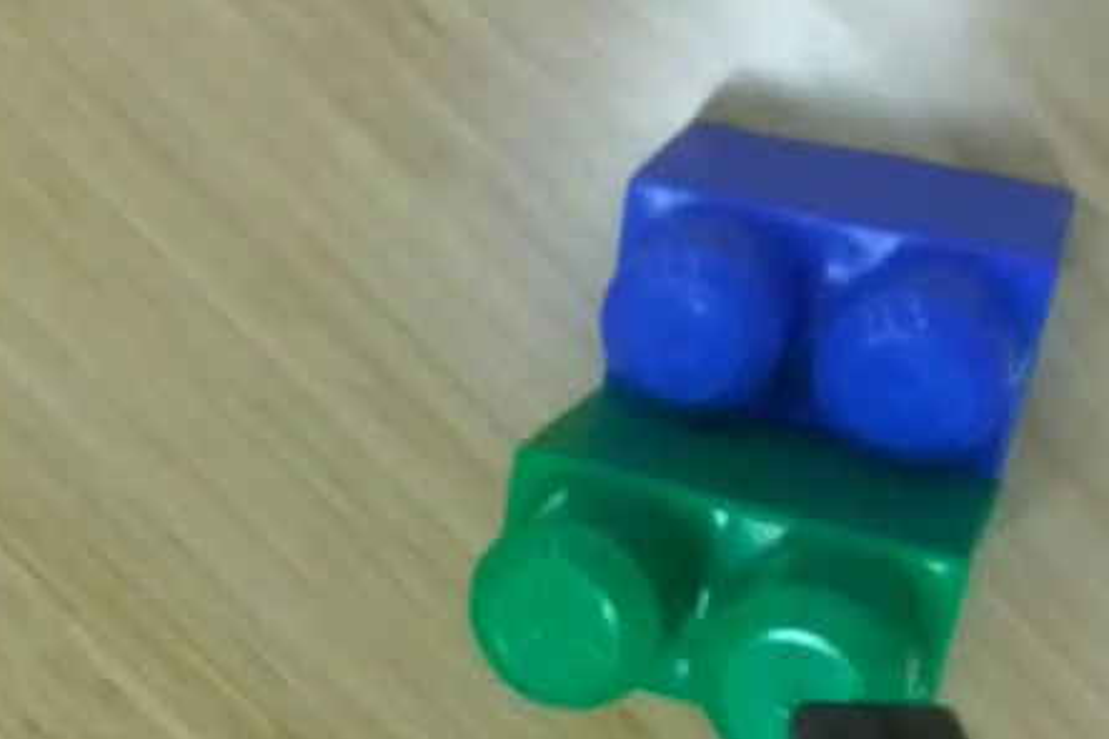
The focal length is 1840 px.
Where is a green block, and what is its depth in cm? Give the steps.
Location: (729, 564)
Endpoints: (505, 519), (949, 641)
Apparent span = sqrt((949 - 505)^2 + (641 - 519)^2) = 460 px
Physical span: about 6.2 cm
Distance from the camera = focal length * physical span / apparent span = 1840 * 6.2 / 460 = 24.8 cm
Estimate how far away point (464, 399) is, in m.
0.334
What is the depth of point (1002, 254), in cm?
25.8
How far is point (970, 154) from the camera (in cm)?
28.8
